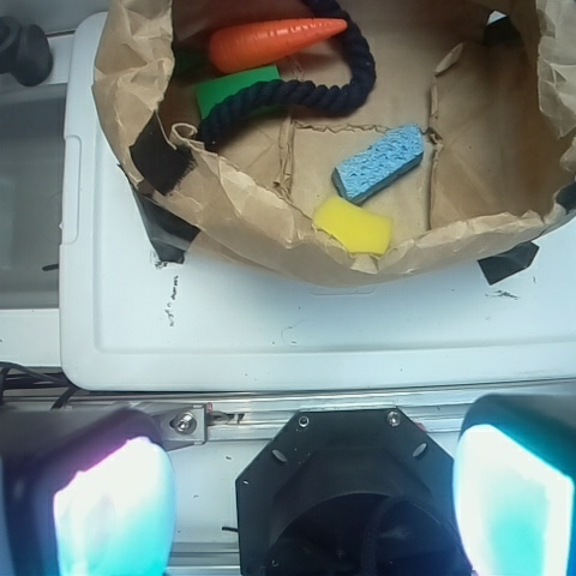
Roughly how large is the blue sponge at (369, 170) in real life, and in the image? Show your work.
Physical size ≈ 6.8 cm
Edge pixels: (339, 191), (420, 137)
Size in pixels = √((420 − 339)² + (191 − 137)²) = 97 px
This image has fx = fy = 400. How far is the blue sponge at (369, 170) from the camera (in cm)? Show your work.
Depth = focal length × physical size ÷ size in pixels = 400 × 6.8 ÷ 97 = 28.0 cm
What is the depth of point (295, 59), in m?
0.293
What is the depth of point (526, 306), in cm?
28.1
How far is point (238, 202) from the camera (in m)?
0.167
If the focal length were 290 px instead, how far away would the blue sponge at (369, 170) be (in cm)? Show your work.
Depth = focal length × physical size ÷ size in pixels = 290 × 6.8 ÷ 97 = 20.3 cm
